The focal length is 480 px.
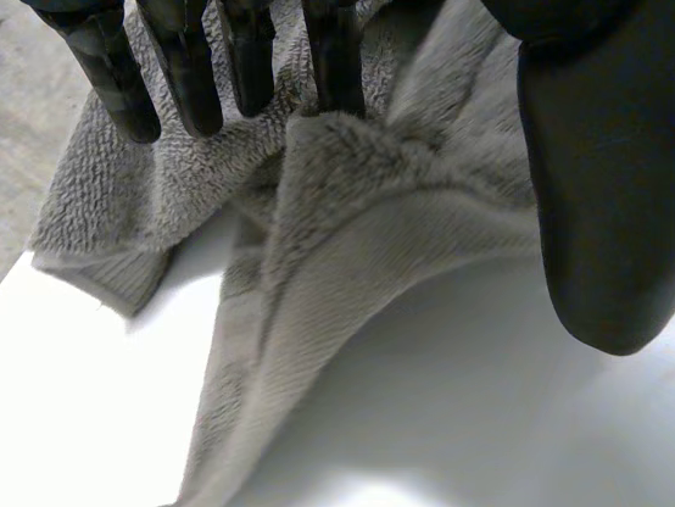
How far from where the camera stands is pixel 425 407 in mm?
223

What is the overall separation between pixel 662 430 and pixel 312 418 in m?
0.153

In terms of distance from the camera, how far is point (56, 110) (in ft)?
2.019

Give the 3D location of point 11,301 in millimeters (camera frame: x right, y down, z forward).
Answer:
(-330, 49, 482)

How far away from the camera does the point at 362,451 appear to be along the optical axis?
22.3 centimetres

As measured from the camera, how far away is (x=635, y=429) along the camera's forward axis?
185 mm

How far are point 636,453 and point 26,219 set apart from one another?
66.0 centimetres

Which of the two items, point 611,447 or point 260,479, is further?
point 260,479

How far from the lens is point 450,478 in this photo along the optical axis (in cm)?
20.2

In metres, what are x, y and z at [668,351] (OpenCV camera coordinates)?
(0.138, 0.041, 0.197)

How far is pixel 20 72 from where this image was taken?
58.7 cm

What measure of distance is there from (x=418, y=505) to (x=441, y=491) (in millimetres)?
11

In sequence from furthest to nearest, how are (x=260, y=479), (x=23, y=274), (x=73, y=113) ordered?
1. (x=73, y=113)
2. (x=23, y=274)
3. (x=260, y=479)

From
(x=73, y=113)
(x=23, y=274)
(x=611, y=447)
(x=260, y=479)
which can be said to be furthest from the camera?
(x=73, y=113)

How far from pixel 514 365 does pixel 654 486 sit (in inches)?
2.65

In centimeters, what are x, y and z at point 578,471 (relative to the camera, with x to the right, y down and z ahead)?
(9.5, 8.6, 18.5)

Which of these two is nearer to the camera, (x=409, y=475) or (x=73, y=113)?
(x=409, y=475)

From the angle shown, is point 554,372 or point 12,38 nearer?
point 554,372

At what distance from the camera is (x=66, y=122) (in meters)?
0.625

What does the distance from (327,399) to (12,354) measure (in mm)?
314

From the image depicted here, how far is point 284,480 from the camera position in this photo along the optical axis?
0.230 m

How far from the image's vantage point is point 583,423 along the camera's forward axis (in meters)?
0.194

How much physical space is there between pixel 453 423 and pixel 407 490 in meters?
0.035
